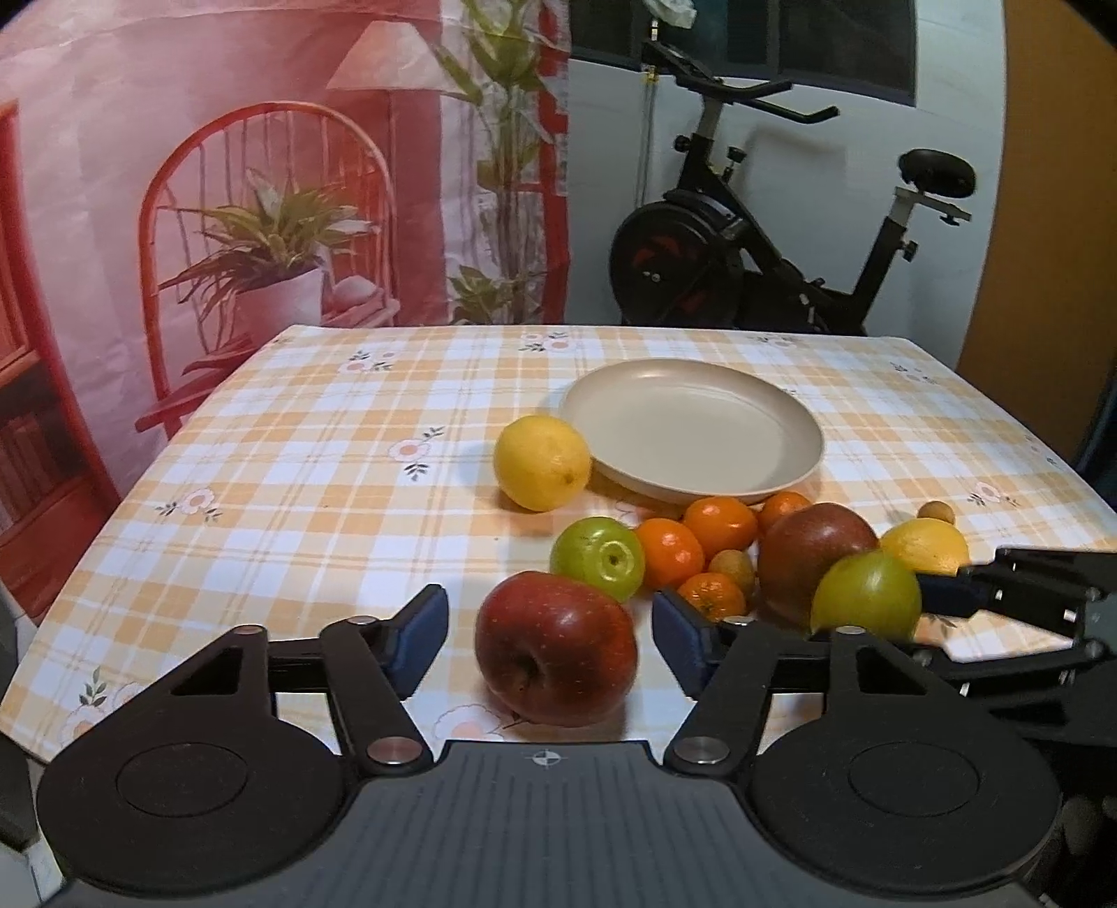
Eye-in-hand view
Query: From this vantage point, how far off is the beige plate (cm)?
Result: That's 38.9 cm.
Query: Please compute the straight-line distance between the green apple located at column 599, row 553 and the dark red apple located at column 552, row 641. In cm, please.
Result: roughly 6.5 cm
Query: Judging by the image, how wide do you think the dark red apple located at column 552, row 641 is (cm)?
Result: roughly 6.3 cm
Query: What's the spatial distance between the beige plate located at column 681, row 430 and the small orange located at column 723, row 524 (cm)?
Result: roughly 13.6 cm
